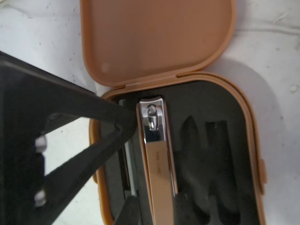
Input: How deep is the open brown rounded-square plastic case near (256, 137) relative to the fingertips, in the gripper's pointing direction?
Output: 1.9 centimetres
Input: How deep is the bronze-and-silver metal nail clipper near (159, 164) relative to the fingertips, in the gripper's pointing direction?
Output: 2.5 centimetres
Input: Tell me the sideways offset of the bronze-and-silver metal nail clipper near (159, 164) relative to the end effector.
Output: Right by 0.3 centimetres
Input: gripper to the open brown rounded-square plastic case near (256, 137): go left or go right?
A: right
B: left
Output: A
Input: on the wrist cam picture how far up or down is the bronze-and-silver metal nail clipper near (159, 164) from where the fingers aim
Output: Up by 0.2 centimetres
